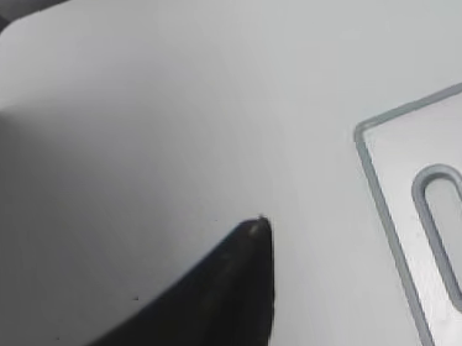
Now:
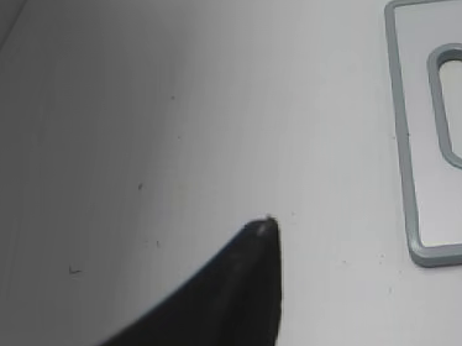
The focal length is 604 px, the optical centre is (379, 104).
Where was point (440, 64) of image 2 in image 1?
[424, 190]
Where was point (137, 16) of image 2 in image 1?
[106, 199]
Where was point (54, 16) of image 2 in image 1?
[22, 218]
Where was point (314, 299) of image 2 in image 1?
out of view
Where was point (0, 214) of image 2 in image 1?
out of view
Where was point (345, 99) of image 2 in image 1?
[342, 254]
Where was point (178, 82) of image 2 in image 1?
[173, 272]
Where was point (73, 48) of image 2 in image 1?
[55, 255]
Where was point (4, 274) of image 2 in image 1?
out of view
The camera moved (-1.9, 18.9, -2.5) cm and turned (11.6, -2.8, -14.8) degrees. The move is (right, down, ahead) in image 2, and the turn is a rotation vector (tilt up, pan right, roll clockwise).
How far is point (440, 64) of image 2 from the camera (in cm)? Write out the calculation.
Same point in image 1: (424, 190)
Lens distortion: small
Without the rotation = (424, 190) rotated by (-11.6, 2.8, 14.8) degrees = (416, 333)
Shift in y = 333 − 64 = 269 px
Pixels from centre = 333 − 104 = 229 px
Depth = (focal length × move down − pixels from centre × move ahead) / shift = (604 × 18.9 − 229 × (-2.5)) / 269 = (11415.6 − (-572.5)) / 269 = 11988.1 / 269 = 44.6 cm
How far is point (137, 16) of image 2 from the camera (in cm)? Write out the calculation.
Same point in image 1: (106, 199)
Lens distortion: small
Without the rotation = (106, 199) rotated by (-11.6, 2.8, 14.8) degrees = (99, 253)
Shift in y = 253 − 16 = 237 px
Pixels from centre = 253 − 104 = 149 px
Depth = (focal length × move down − pixels from centre × move ahead) / shift = (604 × 18.9 − 149 × (-2.5)) / 237 = (11415.6 − (-372.5)) / 237 = 11788.1 / 237 = 49.7 cm
